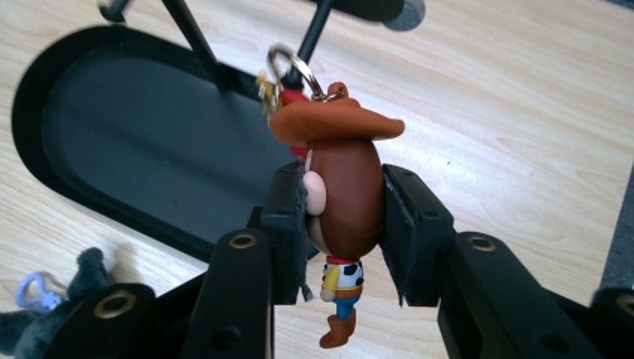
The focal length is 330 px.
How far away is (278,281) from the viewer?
0.08 metres

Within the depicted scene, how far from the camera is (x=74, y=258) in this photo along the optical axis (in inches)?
11.10

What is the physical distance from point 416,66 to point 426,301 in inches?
10.85

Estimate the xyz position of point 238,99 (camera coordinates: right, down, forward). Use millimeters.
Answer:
(-71, -73, 297)

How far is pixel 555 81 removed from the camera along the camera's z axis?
306 mm

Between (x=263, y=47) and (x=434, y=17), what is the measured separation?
0.551 feet

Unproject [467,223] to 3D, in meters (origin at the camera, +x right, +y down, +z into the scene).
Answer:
(0.133, 0.039, 0.286)

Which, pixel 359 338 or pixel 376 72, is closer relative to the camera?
pixel 359 338

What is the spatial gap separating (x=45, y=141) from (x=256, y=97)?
0.639 feet

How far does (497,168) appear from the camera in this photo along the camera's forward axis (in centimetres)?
29.3

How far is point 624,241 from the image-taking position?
92.2 cm

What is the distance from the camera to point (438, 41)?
311 millimetres

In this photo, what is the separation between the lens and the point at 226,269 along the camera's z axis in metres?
0.06

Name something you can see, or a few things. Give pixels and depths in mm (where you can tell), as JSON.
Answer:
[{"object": "metal key ring", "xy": [292, 71]}, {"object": "cowboy figure keychain", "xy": [340, 186], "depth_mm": 89}]

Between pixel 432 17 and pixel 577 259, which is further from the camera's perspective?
pixel 432 17

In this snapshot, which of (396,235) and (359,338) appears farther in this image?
(359,338)

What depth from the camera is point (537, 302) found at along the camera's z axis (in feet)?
0.18

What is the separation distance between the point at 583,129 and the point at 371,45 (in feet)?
0.70
